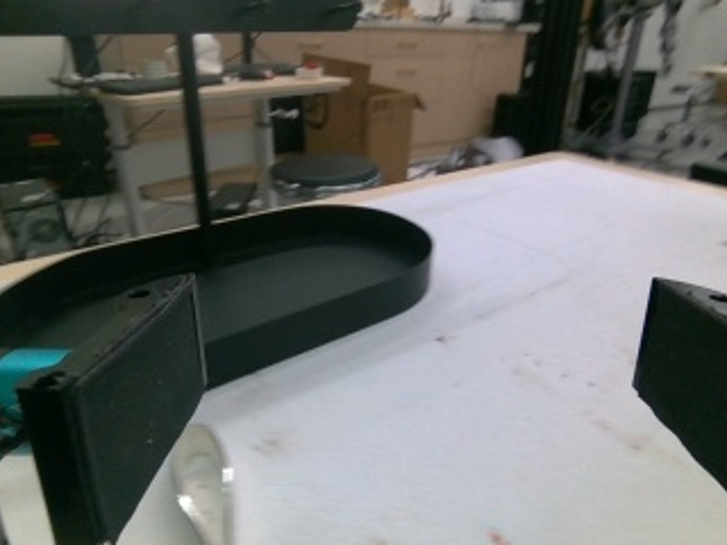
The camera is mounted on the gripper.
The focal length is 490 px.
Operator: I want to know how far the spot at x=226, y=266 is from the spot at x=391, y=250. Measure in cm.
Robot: About 13.7 centimetres
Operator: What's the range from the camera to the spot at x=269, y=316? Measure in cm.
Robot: About 33.3 centimetres
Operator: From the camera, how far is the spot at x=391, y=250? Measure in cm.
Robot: About 42.2 centimetres
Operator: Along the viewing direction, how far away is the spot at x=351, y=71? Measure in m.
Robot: About 2.207 metres
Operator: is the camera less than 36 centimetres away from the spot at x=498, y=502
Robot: Yep
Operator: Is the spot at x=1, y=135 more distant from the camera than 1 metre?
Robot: Yep
